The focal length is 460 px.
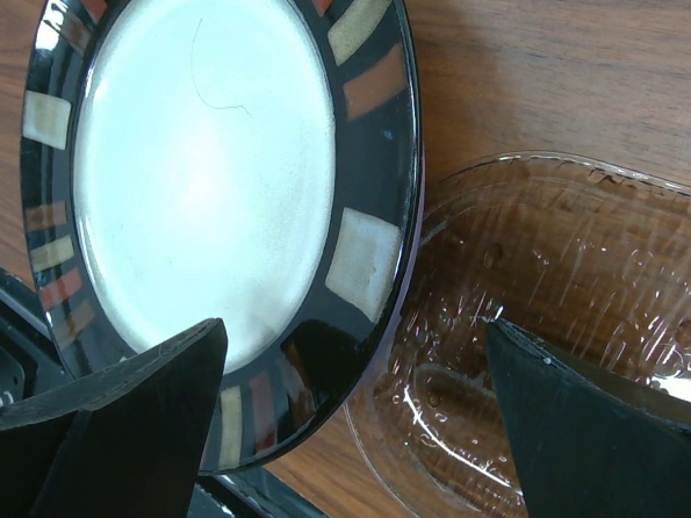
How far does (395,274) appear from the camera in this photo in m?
0.12

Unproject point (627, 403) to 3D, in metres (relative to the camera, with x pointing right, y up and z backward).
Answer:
(0.049, -0.025, -0.076)

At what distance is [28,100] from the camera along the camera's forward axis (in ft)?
0.74

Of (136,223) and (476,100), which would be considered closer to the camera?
(476,100)

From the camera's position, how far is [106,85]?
0.21 meters

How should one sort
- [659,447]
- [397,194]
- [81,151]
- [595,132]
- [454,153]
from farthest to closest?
[81,151] → [454,153] → [595,132] → [397,194] → [659,447]

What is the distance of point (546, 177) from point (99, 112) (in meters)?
0.20

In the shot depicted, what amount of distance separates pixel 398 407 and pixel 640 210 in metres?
0.12

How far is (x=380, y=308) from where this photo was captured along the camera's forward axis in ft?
0.39

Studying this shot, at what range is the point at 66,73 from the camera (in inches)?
8.53

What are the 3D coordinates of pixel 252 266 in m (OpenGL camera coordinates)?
(-0.034, -0.003, -0.168)

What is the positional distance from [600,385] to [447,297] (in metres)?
0.09

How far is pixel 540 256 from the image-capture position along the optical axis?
0.16m

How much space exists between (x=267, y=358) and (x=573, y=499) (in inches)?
3.96

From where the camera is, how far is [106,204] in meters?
0.22

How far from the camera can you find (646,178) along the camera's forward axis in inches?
5.57

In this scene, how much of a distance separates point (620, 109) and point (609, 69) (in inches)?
0.54

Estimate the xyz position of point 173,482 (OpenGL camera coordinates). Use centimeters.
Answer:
(-4.1, -5.3, -10.7)

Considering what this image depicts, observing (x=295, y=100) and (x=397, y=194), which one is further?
(x=295, y=100)

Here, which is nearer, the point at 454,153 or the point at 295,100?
the point at 295,100

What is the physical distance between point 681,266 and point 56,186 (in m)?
0.27

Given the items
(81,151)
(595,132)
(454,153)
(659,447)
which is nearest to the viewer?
(659,447)

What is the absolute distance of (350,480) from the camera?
0.21m
